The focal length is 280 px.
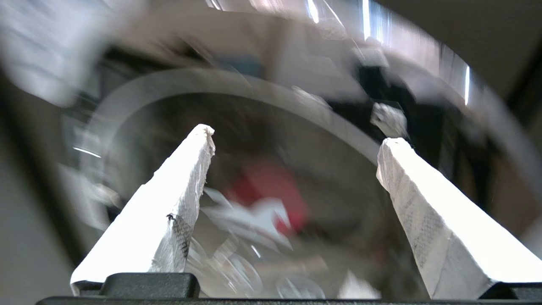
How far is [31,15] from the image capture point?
24.2 cm

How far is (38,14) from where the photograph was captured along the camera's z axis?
0.242 metres

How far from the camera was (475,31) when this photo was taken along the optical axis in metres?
0.314

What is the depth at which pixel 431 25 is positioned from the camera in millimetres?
300

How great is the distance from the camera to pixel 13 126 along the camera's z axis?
0.295 meters

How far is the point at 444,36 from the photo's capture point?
0.311 metres
